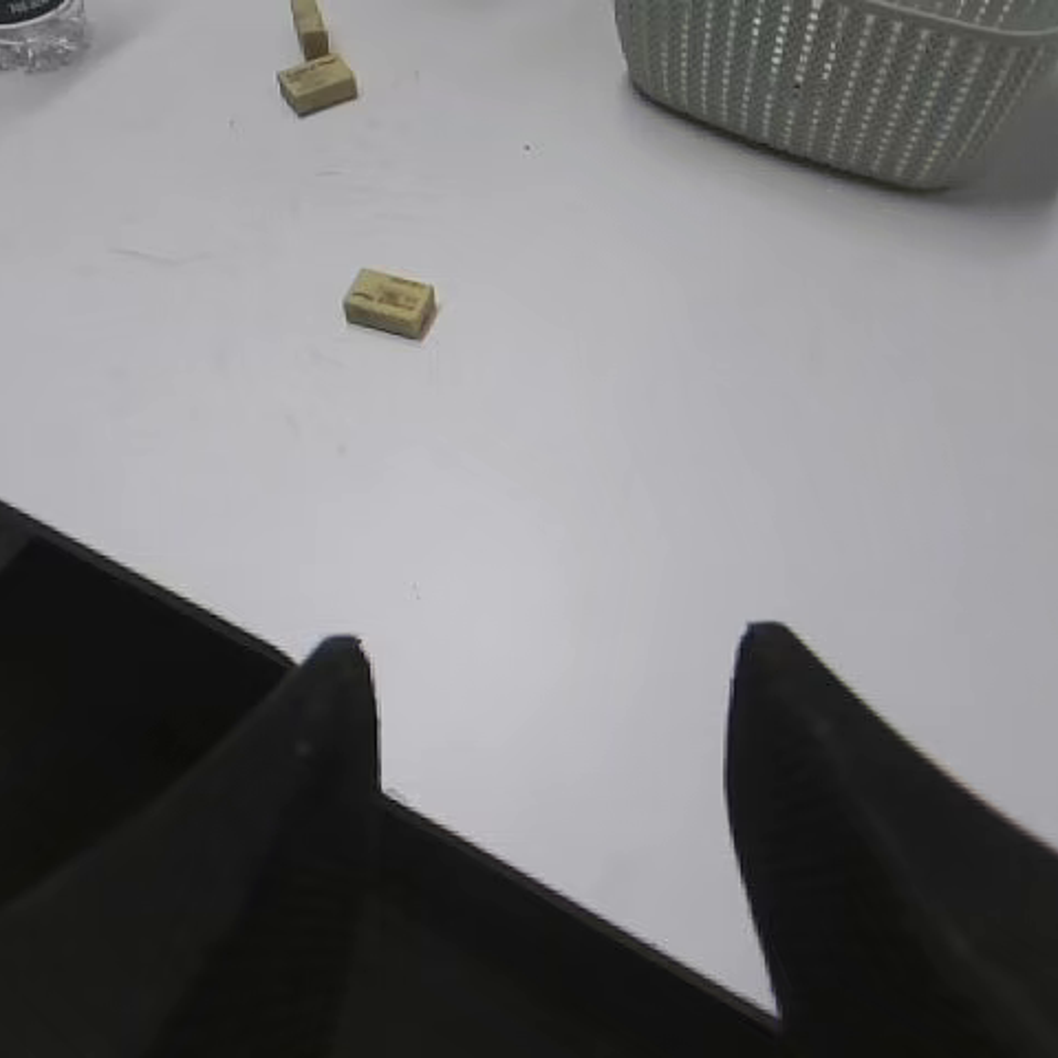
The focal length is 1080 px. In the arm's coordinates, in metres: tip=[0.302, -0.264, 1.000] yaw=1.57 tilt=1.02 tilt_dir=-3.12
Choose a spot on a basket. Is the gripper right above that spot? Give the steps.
Basket: pixel (887, 89)
Going straight down, the gripper lands at: (567, 1022)
Gap right in the image ≈ 0.140 m
Gap up in the image ≈ 0.338 m
Image right, in the arm's axes = (cos(yaw), sin(yaw)) = (cos(1.57), sin(1.57)) = (0.001, 1.000)
Image up, in the arm's axes = (-sin(yaw), cos(yaw)) = (-1.000, 0.001)
Move = gap right * image right + gap up * image up = 0.140 * (0.001, 1.000) + 0.338 * (-1.000, 0.001) = (-0.338, 0.140) m
Goal = tip + move = (0.302, -0.264) + (-0.338, 0.140) = (-0.036, -0.124) m
Distance to move = sqrt((-0.338)^2 + 0.140^2) = 0.366 m
Lined up (within 0.02 m)? 0.366 >= 0.02, so no
